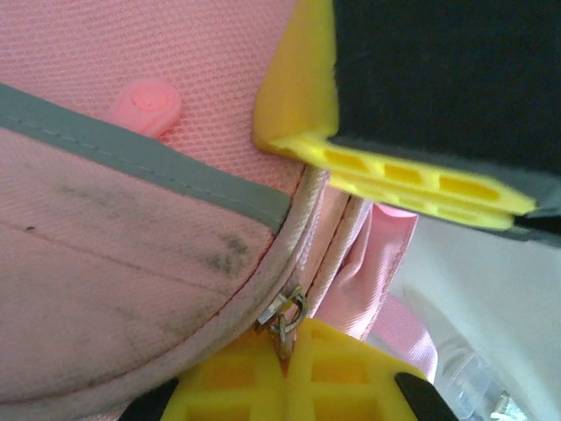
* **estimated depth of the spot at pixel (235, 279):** 67 mm.
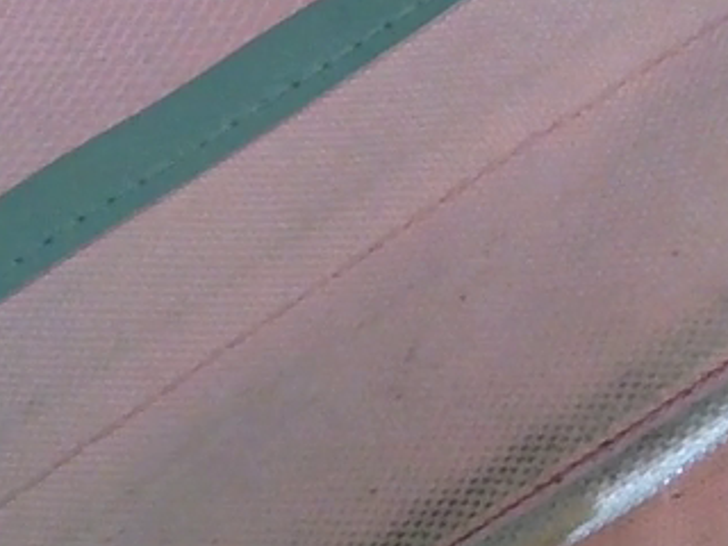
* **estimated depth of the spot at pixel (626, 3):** 91 mm.
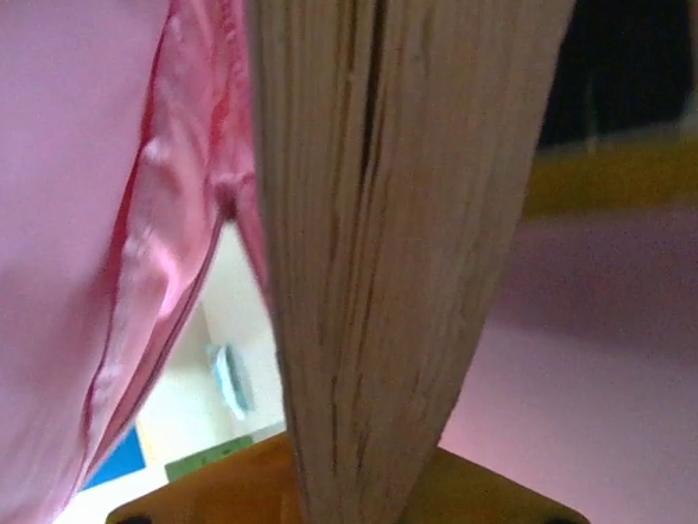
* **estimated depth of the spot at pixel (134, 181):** 203 mm.
